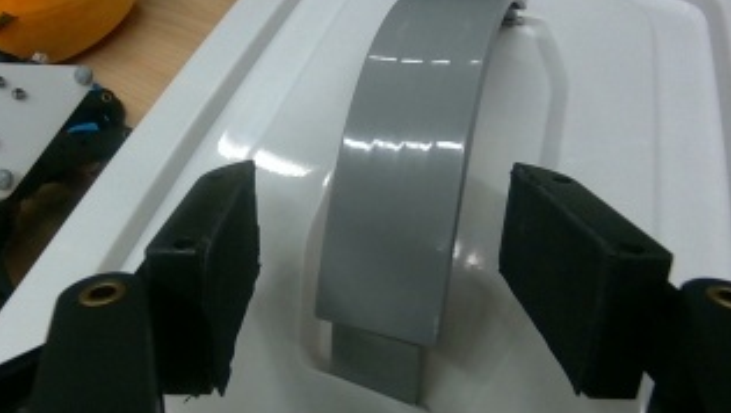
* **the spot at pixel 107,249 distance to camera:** 5.8 inches
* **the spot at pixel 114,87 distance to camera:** 13.0 inches
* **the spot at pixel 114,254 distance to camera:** 5.9 inches
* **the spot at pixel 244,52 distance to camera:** 7.1 inches
